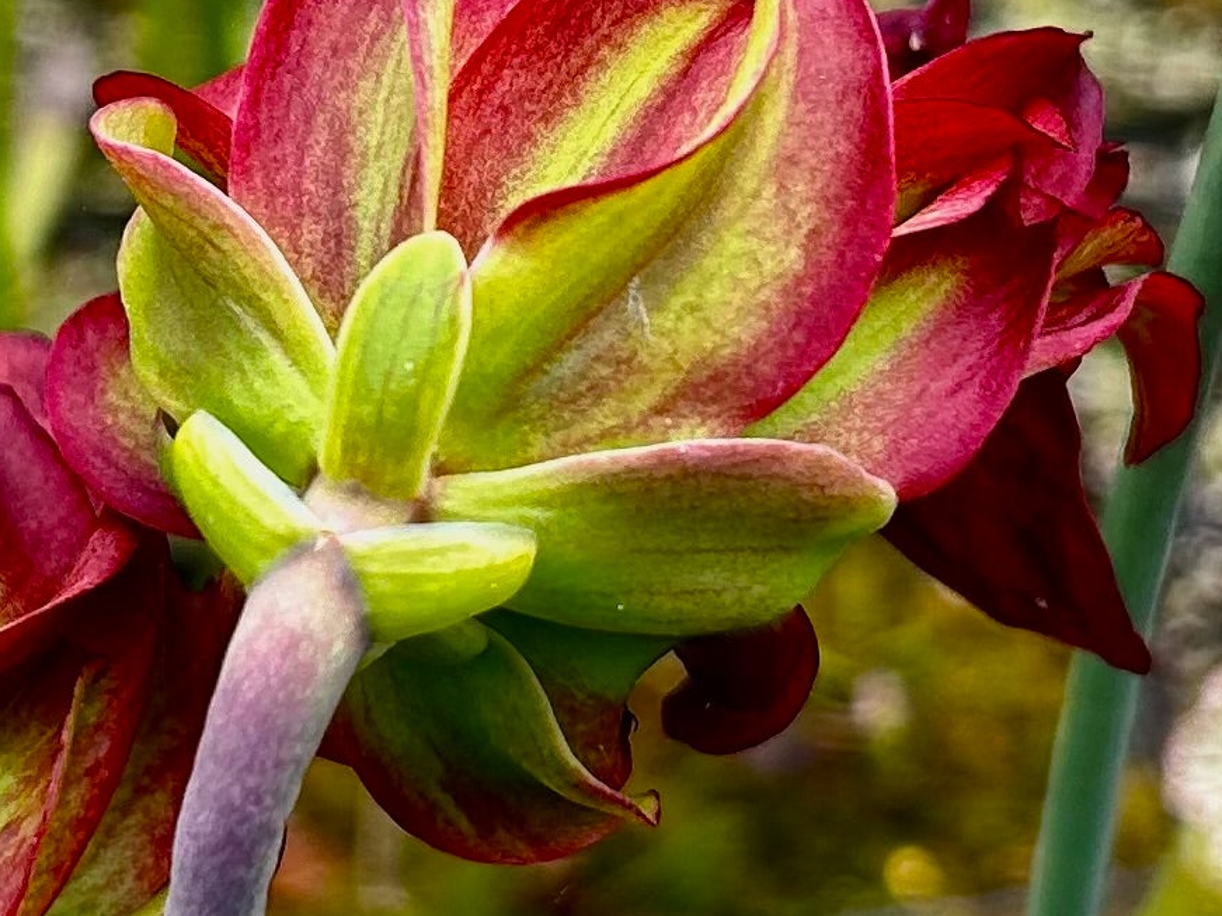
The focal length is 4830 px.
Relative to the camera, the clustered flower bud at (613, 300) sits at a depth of 12 inches.
